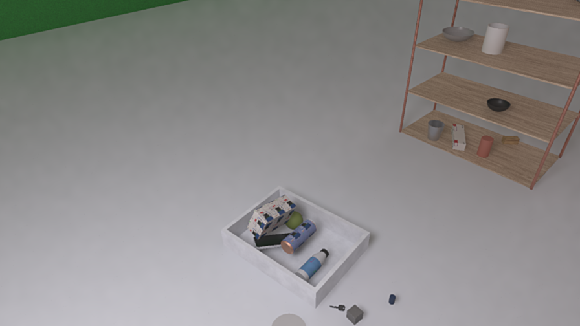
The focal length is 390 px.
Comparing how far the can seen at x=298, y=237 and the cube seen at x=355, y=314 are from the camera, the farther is the can.
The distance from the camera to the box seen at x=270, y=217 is 1.25 m.
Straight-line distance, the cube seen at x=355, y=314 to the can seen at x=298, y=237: 0.30 m.
